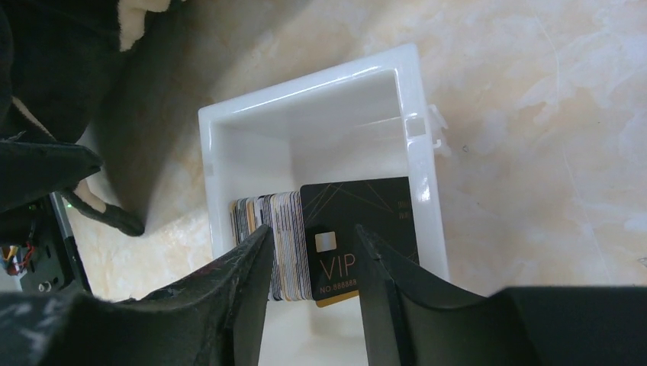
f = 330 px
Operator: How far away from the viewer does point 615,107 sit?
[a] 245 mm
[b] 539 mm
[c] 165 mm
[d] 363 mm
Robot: c
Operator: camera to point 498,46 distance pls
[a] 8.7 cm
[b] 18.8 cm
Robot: b
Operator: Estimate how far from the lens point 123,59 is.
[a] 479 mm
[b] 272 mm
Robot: b
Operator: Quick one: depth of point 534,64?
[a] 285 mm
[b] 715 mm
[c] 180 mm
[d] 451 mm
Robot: c
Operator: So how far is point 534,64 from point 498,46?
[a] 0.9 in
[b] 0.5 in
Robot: a
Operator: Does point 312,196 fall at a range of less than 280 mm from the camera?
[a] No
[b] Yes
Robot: b
